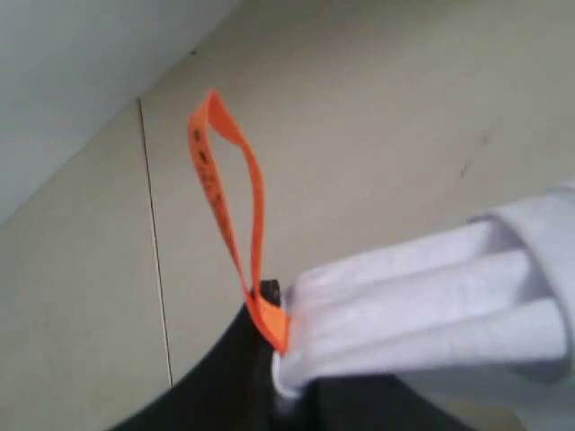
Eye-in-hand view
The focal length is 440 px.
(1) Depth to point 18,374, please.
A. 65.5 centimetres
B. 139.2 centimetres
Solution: A.
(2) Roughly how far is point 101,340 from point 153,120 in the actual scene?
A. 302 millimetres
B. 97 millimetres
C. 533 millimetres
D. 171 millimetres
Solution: A.
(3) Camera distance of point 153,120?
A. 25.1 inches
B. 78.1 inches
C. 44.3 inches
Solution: A.
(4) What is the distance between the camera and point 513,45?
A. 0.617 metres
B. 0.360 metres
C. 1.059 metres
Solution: B.
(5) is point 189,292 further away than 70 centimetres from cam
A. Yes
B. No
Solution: B.
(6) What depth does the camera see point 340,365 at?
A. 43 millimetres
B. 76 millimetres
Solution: B.
